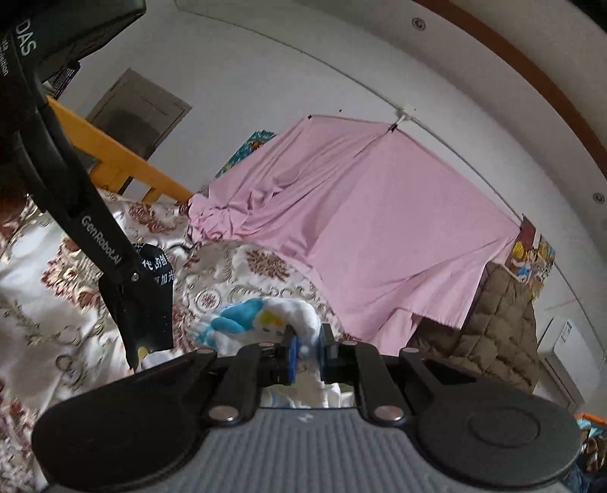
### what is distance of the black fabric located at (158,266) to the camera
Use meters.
roughly 0.178 m

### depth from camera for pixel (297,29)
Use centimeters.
roughly 145.0 cm

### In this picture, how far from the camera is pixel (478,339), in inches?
roughly 29.3 in

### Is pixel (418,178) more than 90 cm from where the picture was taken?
yes

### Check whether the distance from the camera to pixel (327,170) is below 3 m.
yes

